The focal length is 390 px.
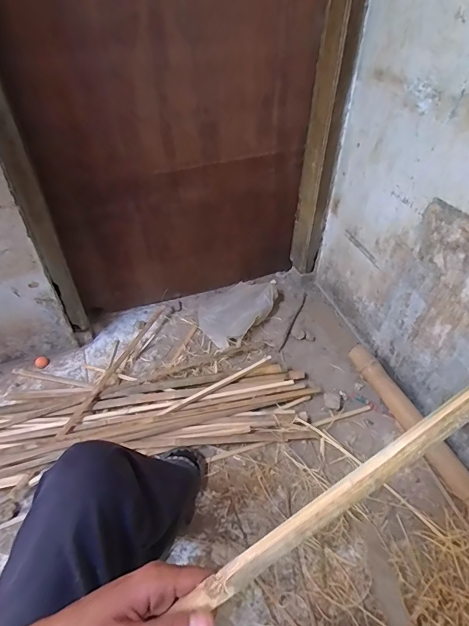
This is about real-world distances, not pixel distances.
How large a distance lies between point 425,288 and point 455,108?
1.370 ft

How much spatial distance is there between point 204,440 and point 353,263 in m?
0.75

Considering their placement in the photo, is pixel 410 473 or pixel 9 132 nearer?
pixel 9 132

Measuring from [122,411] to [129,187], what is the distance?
0.66 m

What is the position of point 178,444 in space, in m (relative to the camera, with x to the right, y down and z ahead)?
(-0.153, 0.360, 1.076)

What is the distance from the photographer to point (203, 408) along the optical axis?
44.92 inches

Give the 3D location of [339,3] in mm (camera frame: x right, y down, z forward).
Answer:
(268, -787, 994)

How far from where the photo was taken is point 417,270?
1032 millimetres

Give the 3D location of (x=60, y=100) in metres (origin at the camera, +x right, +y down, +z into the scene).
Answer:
(-0.408, -0.498, 0.916)

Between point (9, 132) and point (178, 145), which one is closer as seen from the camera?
point (9, 132)

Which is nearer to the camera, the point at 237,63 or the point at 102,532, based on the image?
the point at 102,532

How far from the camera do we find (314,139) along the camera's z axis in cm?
122.2

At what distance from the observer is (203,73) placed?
106.5 cm

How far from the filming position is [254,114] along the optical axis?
119.4 cm

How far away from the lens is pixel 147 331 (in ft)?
4.54

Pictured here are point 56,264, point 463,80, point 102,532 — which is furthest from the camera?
point 56,264

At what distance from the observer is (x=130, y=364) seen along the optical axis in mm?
1297

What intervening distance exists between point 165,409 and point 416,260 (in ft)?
2.65

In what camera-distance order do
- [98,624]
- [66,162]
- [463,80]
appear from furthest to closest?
[66,162] > [463,80] > [98,624]

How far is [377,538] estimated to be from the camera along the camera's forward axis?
93.4cm

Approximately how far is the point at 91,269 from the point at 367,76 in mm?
991

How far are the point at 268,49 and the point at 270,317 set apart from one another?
0.84 meters

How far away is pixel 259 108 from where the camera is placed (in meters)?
1.19
